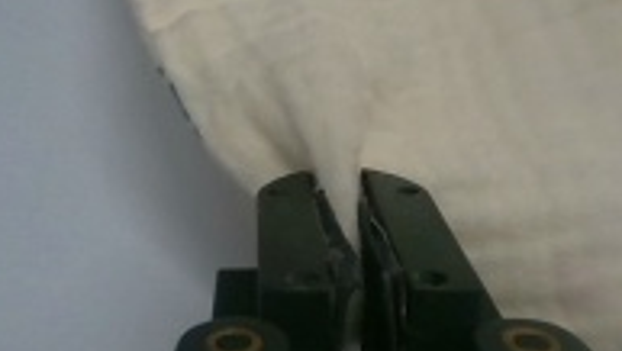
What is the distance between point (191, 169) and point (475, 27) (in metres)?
0.07

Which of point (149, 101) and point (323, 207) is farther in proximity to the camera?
point (149, 101)

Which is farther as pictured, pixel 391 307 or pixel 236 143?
pixel 236 143

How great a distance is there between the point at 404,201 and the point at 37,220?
84 mm

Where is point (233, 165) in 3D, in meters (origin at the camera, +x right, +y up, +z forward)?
(-0.015, 0.002, 0.133)

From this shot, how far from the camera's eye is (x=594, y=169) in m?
0.14

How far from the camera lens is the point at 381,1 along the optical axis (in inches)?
6.59

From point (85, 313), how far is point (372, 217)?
0.07m

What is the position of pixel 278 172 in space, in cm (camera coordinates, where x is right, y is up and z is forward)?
(-0.6, 0.1, 13.3)

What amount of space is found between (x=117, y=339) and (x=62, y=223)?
0.03 m

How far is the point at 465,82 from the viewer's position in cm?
15.5

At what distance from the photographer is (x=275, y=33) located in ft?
0.51

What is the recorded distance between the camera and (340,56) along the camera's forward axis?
152 mm

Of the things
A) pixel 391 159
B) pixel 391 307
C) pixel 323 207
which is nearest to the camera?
pixel 391 307

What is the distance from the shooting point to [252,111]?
14.2 centimetres

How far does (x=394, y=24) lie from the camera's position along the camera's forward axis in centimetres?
16.5

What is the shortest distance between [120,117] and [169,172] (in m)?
0.02

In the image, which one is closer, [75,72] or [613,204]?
[613,204]

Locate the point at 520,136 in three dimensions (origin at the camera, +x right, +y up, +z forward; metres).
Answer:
(0.042, 0.008, 0.144)

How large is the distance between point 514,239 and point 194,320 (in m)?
0.06

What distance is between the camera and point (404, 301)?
80 mm

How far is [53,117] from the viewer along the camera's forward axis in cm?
15.6

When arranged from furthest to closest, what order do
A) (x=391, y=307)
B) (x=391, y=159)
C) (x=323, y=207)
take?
(x=391, y=159), (x=323, y=207), (x=391, y=307)
